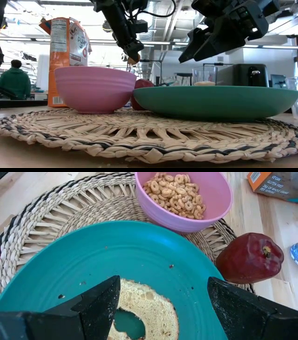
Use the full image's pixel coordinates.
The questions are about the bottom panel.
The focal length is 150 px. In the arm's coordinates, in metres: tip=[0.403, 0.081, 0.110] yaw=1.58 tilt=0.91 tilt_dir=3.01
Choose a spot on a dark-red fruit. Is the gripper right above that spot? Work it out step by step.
Dark-red fruit: at (249, 258)
Where the gripper would land: (149, 305)
Offset right in the image: about 0.115 m
Offset up in the image: about 0.051 m
Image right, in the arm's axes = (cos(yaw), sin(yaw)) = (cos(1.58), sin(1.58)) = (-0.009, 1.000)
Image up, in the arm's axes = (-sin(yaw), cos(yaw)) = (-1.000, -0.009)
Move = offset right * image right + offset up * image up = 0.115 * (-0.009, 1.000) + 0.051 * (-1.000, -0.009) = (-0.052, 0.115) m
Target = tip + move = (0.403, 0.081) + (-0.052, 0.115) = (0.351, 0.196) m
Distance to move = sqrt((-0.052)^2 + 0.115^2) = 0.126 m
Lined up (within 0.02 m)? 0.126 >= 0.02, so no
